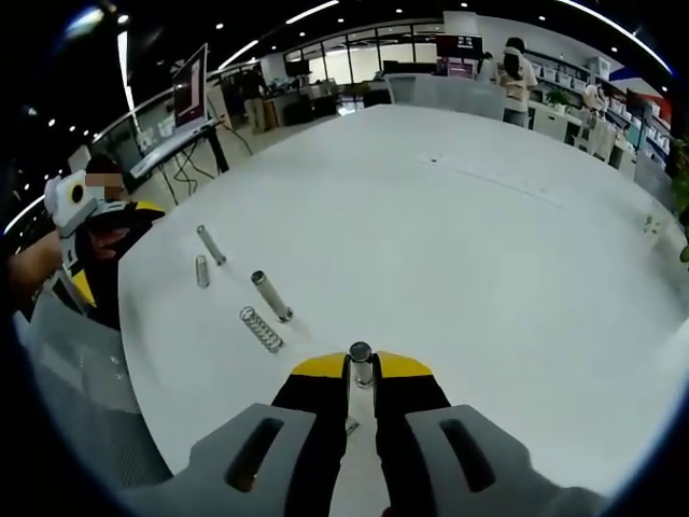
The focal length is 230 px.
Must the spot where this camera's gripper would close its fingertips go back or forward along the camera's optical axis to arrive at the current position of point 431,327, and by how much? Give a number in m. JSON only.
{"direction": "forward", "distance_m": 0.045}

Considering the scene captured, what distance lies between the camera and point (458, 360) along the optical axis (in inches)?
5.79

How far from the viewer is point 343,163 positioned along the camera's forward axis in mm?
428

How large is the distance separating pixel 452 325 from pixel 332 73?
579.3cm

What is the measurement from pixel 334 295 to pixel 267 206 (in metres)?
0.219

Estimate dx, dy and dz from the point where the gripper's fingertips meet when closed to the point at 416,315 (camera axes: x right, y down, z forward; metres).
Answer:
(0.048, -0.012, 0.057)

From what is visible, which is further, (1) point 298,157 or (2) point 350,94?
(2) point 350,94

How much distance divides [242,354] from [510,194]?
415 millimetres

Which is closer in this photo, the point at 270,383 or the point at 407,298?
the point at 270,383

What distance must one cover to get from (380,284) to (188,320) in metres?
0.219

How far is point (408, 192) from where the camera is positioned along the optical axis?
318 millimetres

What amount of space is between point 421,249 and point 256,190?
33.2cm

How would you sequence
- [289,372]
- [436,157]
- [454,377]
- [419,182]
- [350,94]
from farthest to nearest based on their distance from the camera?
[350,94], [436,157], [419,182], [289,372], [454,377]

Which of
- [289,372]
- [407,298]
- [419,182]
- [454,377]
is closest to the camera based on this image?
[454,377]

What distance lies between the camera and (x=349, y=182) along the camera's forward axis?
14.27 inches

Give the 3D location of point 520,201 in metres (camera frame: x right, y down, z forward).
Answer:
(0.257, -0.083, 0.275)

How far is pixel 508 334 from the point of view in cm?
15.1

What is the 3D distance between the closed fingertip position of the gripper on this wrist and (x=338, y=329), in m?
0.060

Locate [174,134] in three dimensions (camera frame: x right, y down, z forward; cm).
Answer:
(-65.7, -44.8, 55.2)

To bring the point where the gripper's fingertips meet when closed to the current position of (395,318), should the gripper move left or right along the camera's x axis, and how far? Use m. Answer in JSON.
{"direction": "right", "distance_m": 0.031}

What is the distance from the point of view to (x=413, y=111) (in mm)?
787

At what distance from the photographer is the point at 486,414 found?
11.2 centimetres

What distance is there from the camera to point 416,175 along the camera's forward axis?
0.356 metres

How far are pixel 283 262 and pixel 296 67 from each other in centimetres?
506.1

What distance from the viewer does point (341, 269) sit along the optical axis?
229 millimetres

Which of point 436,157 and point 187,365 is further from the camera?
point 436,157

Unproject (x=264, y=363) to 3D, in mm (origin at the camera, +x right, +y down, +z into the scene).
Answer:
(-75, 90, 166)
